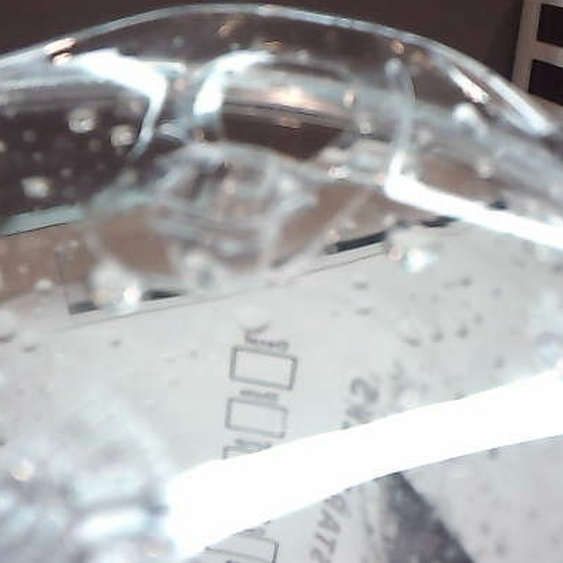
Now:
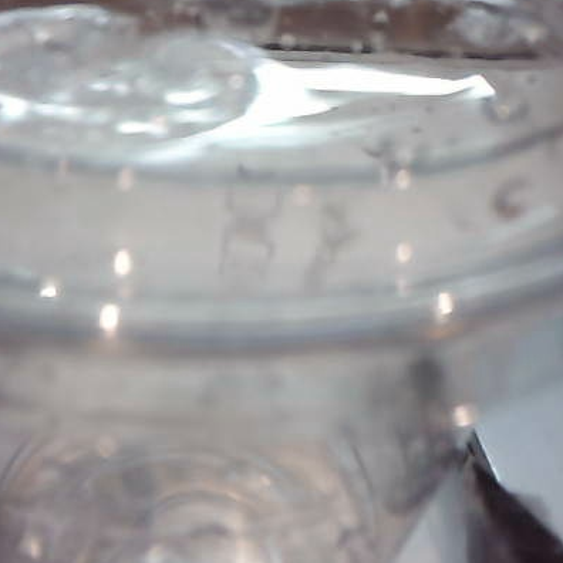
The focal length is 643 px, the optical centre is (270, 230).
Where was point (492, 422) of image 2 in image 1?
out of view
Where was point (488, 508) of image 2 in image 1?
on the gripper
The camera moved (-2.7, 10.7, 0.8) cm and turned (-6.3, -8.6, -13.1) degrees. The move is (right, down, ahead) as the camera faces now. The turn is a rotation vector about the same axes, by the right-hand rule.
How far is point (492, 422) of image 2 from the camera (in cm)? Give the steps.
In image 1: out of view, so can't triangulate
Depth by eye: about 18.7 cm
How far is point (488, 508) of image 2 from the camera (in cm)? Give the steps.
In image 1: it moves with the camera, so can't triangulate
Depth by eye: about 9.0 cm
